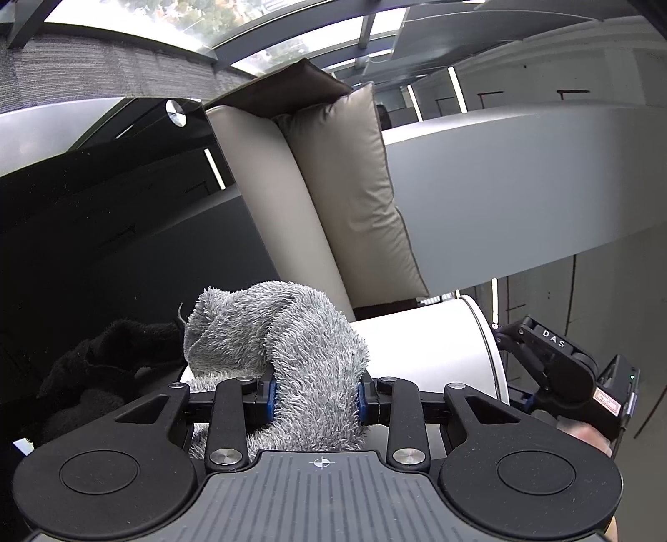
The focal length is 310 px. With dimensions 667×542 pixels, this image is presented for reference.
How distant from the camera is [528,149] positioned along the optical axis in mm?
1373

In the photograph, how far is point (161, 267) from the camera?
266 millimetres

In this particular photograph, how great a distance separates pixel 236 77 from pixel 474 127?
1.979m

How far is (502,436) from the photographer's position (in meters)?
0.063

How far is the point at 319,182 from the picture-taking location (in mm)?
1214

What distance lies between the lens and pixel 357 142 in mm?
1129

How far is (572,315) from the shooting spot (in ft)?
12.330

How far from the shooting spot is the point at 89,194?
0.630 ft

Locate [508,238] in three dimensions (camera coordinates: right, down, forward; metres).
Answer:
(1.153, -0.332, 1.643)

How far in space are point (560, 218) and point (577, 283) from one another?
3.027 m

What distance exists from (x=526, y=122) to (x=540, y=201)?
491 mm

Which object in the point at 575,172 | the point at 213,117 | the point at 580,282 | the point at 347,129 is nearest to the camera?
the point at 213,117

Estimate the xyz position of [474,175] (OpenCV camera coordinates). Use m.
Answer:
(0.854, -0.649, 1.497)

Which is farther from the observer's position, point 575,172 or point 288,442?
point 575,172

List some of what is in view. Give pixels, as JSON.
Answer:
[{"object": "white container", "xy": [430, 350]}]

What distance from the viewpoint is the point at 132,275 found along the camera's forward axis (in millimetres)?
231

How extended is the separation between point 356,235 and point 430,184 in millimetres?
604

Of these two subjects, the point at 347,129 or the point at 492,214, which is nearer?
the point at 347,129
